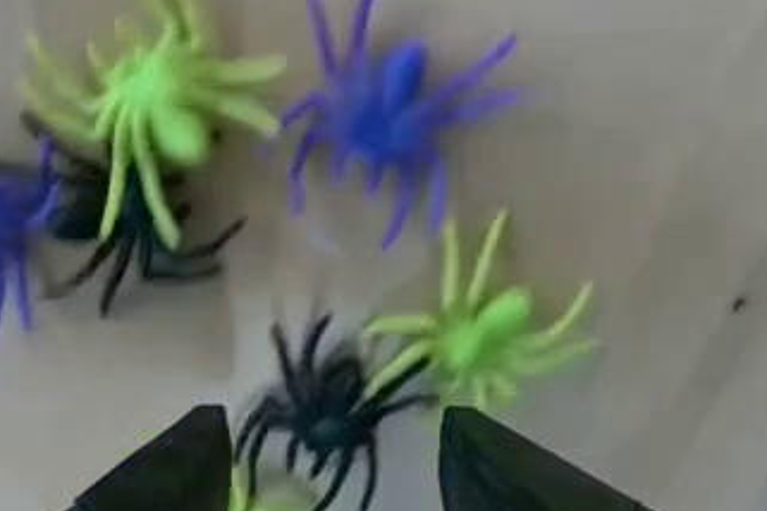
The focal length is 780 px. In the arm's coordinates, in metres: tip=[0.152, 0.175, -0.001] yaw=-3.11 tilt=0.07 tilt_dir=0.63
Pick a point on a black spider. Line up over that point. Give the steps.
Black spider: at (316, 404)
Spot straight below the gripper: (342, 408)
Error right in the picture ≈ -0.004 m
Error up in the picture ≈ 0.000 m
Picture right, in the arm's axes = (cos(yaw), sin(yaw)) = (cos(-3.11), sin(-3.11)) = (-1.000, -0.032)
Picture up, in the arm's axes = (-sin(yaw), cos(yaw)) = (0.032, -1.000)
Move = error right × picture right + error up × picture up = -0.004 × (-1.000, -0.032) + 0.000 × (0.032, -1.000) = (0.004, 0.000) m
Goal = tip + move = (0.152, 0.175) + (0.004, 0.000) = (0.156, 0.175) m
Length of the move = √(0.004² + 0.000²) = 0.004 m
Already lined up (within 0.02 m)? 0.004 < 0.02, so yes
